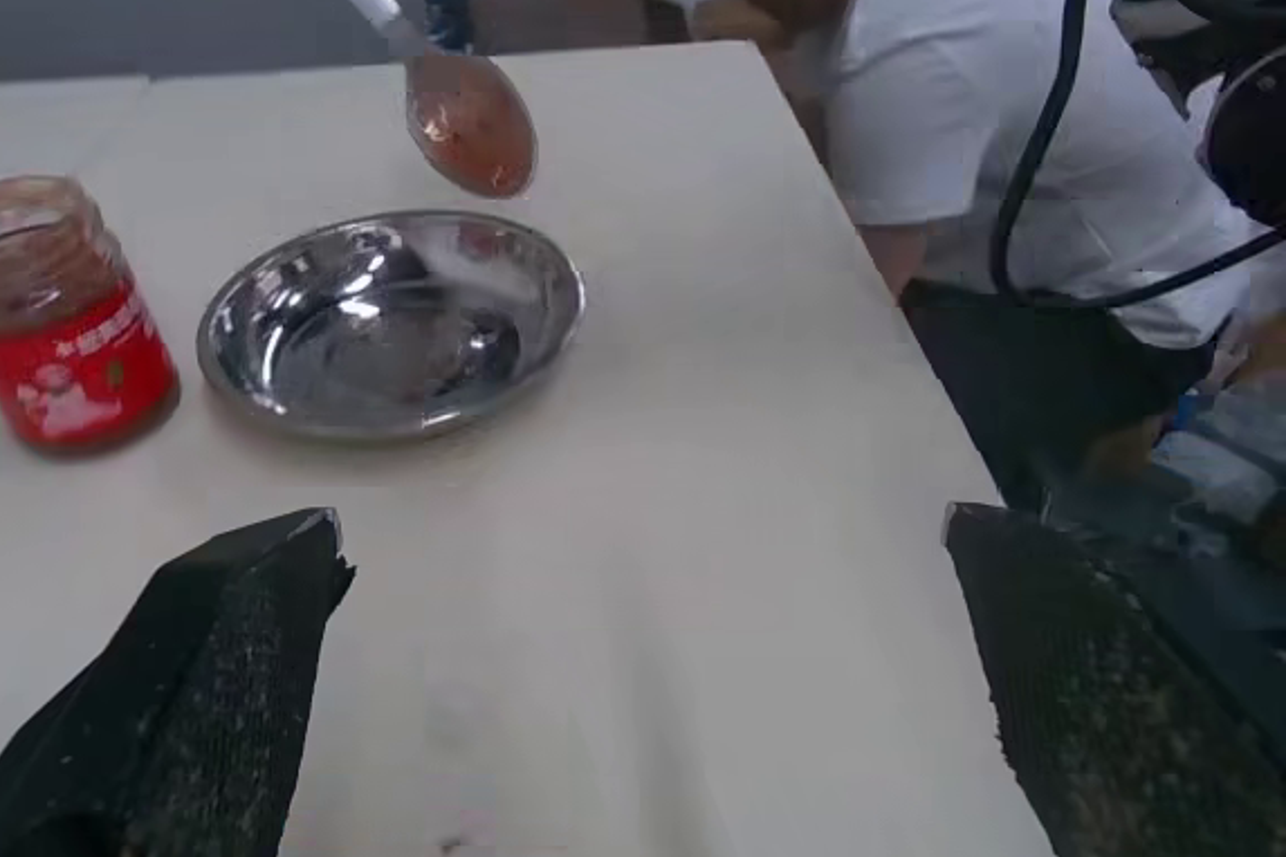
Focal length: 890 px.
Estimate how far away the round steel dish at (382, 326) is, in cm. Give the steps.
True span ~ 13.6 cm
Edges: (200, 326), (575, 326)
Span in the image = 575 - 200 = 375 px
Depth = focal length * true span / span in the image = 890 * 13.6 / 375 = 32.3 cm
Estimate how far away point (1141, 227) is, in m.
0.77
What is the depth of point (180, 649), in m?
0.07
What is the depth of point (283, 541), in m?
0.08
